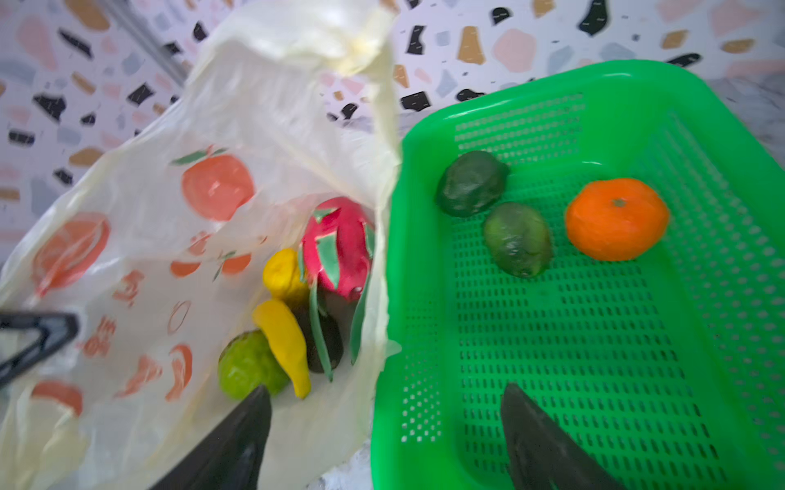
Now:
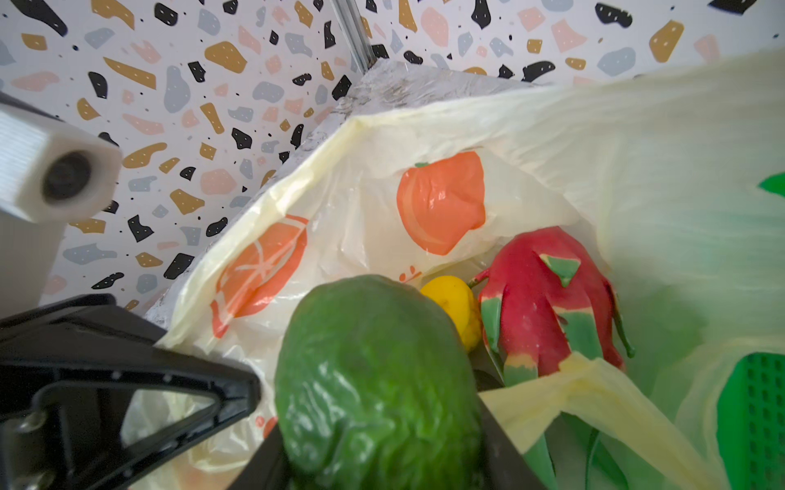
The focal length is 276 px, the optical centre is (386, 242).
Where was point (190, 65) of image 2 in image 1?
[55, 173]
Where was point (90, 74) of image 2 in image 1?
out of view
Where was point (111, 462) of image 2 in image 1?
out of view
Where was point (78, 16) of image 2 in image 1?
out of view
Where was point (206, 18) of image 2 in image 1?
[64, 133]
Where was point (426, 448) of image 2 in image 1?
moved
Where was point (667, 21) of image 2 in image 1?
[394, 65]
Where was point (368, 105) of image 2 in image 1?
hidden
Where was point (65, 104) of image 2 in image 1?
out of view
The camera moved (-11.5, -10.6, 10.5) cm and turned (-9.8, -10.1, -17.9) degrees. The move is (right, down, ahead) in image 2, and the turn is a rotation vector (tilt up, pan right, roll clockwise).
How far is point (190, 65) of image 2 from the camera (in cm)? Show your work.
Same point in image 1: (55, 173)
Lens distortion: small, but non-square pixels can throw off triangulation
Depth by eye ≈ 44.4 cm
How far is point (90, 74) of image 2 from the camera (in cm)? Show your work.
Same point in image 1: out of view, so can't triangulate
Depth by eye ≈ 37.7 cm
